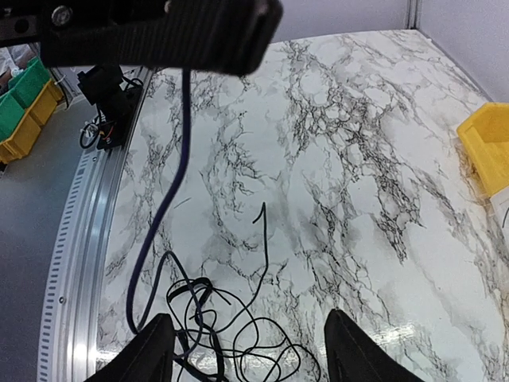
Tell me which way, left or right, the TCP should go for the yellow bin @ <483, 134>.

I'm going with right.

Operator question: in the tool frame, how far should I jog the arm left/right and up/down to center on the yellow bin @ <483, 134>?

The gripper should go 36.0cm right and 2.8cm up.

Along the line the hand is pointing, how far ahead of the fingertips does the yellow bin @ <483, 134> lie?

About 25.0cm along the axis.

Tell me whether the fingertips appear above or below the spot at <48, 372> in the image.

In the image, the fingertips are above the spot at <48, 372>.

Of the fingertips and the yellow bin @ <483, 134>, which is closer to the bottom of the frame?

The fingertips are closer to the bottom edge than the yellow bin @ <483, 134>.

